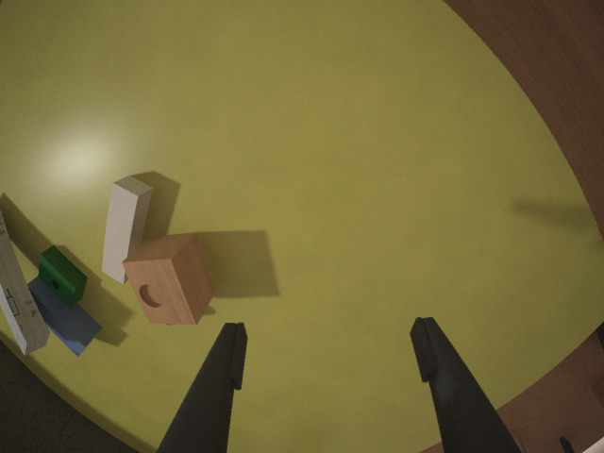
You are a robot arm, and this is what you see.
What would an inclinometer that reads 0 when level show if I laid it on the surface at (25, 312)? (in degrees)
about 90 deg
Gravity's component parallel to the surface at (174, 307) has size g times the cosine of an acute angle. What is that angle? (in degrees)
about 90 deg
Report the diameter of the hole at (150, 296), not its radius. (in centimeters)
about 2.3 cm
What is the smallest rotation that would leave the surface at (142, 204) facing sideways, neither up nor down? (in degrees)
about 0 deg
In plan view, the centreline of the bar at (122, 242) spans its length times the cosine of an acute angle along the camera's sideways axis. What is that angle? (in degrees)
about 65 deg
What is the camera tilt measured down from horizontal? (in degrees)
about 67 deg
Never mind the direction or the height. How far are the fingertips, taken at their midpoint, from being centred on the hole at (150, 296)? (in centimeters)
about 15.3 cm
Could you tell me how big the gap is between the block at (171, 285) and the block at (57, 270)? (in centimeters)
about 11.8 cm
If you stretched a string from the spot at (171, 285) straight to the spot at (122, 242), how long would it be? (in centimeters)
about 6.9 cm
